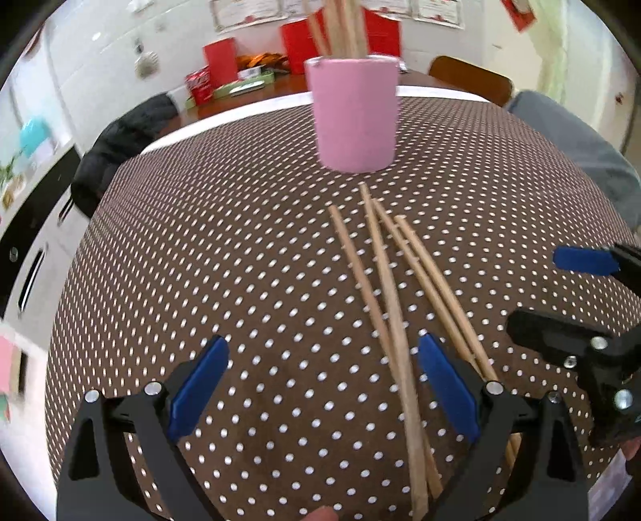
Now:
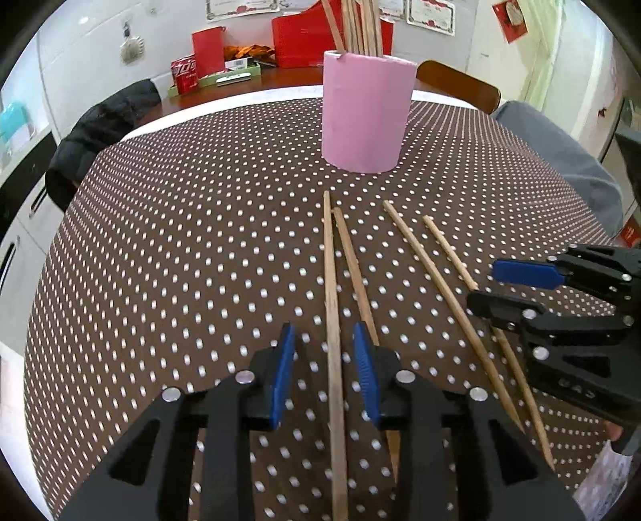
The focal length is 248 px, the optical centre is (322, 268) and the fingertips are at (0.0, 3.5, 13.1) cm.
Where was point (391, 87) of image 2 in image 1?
[372, 86]
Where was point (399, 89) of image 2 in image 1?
[382, 88]
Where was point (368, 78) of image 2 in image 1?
[348, 81]
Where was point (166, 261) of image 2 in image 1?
[180, 266]
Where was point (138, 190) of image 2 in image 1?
[154, 200]
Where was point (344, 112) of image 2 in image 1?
[331, 116]
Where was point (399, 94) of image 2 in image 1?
[382, 92]
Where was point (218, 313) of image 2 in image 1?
[221, 314]
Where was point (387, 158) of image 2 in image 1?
[380, 156]
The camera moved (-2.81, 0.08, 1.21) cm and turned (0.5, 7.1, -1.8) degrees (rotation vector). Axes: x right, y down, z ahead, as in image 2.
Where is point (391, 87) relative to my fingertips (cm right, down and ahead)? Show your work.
Same point in image 1: (372, 86)
Lens distortion: too large to triangulate
Depth by eye ≈ 14.6 cm
Right of the camera ≈ 5.2 cm
Down from the camera ≈ -13.8 cm
From the fingertips = (right, down, depth) - fingertips = (5.2, -13.8, 14.6) - (0.0, 3.5, 13.1) = (5.2, -17.3, 1.5) cm
Would the fingertips close on that exact spot? no
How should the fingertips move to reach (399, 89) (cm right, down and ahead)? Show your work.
Same point in image 1: (382, 88)
Lens distortion: too large to triangulate
Depth by eye ≈ 14.9 cm
Right of the camera ≈ 6.0 cm
Down from the camera ≈ -14.0 cm
From the fingertips = (right, down, depth) - fingertips = (6.0, -14.0, 14.9) - (0.0, 3.5, 13.1) = (6.0, -17.5, 1.8) cm
Would the fingertips close on that exact spot? no
